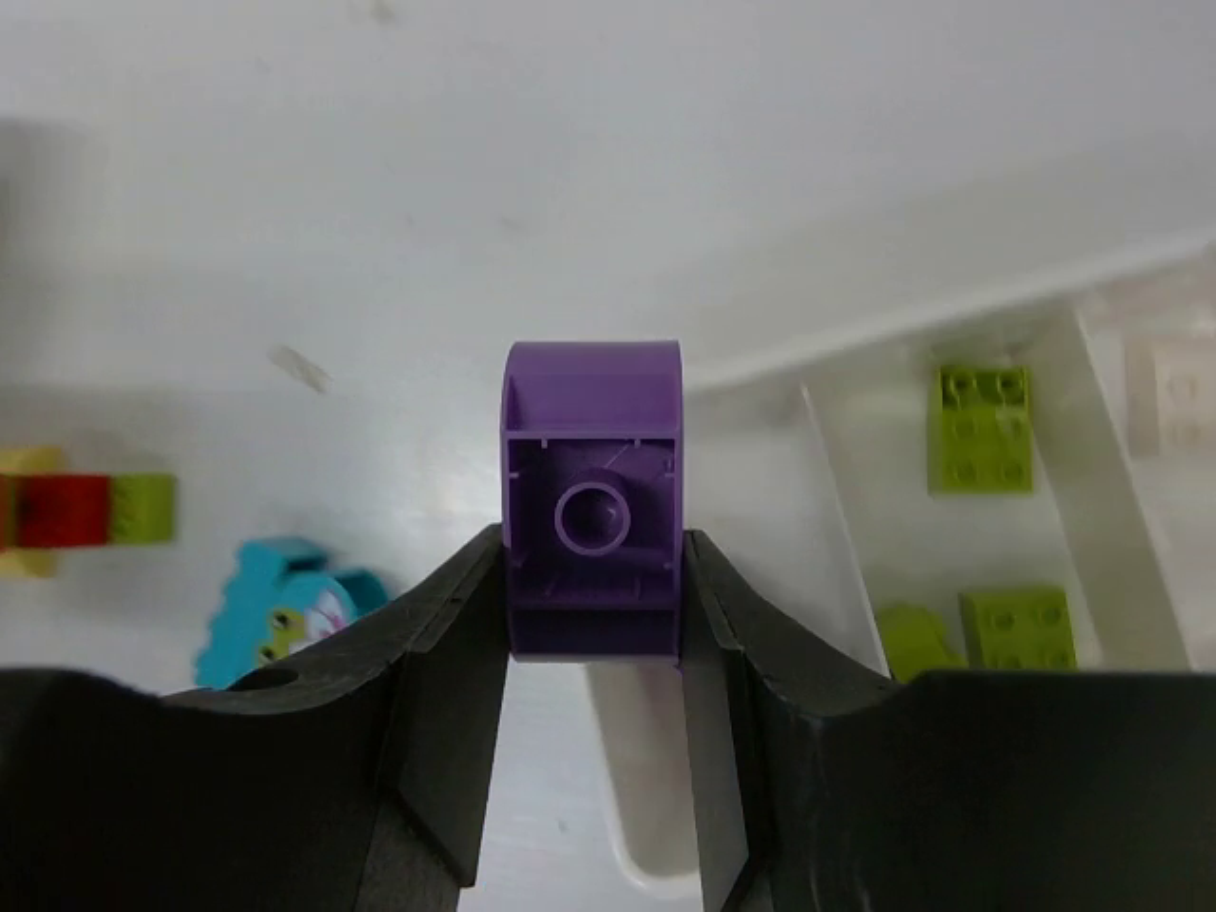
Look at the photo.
Operator: To bring the lime green brick located at x=141, y=502 toward the purple curved brick located at x=593, y=409, should the gripper drag it rightward in the image?
Robot: yes
Operator: Which way would a fan aimed from the lime green brick located at x=141, y=502 at the purple curved brick located at x=593, y=409 push the air, right or left as seen by the camera?
Robot: right
Operator: In a depth map coloured red for near and blue for far, would the lime green brick located at x=141, y=502 be redder than the purple curved brick located at x=593, y=409?
Robot: no
Operator: Suppose you list the objects from nearest to farthest relative to the camera. Is the purple curved brick located at x=593, y=409 listed earlier than the lime green brick located at x=141, y=502?
Robot: yes
